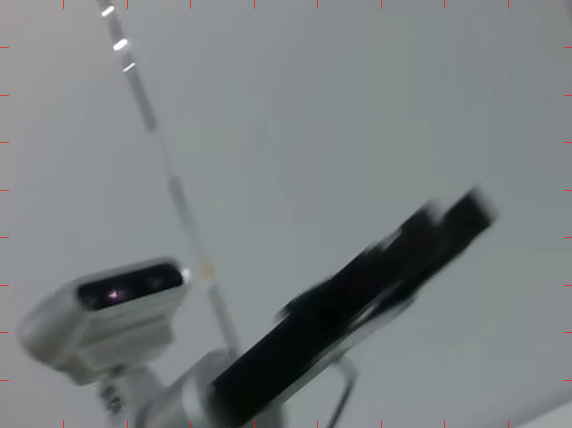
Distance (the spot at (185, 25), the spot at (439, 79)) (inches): 9.0
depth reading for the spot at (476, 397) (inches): 35.7
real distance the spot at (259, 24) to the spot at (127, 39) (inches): 4.4
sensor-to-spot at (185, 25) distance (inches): 34.1
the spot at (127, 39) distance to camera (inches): 33.8
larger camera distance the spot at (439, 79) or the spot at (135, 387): spot at (439, 79)
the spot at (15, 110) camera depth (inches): 33.2
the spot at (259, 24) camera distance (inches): 34.5
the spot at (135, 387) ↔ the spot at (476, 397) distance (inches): 17.5
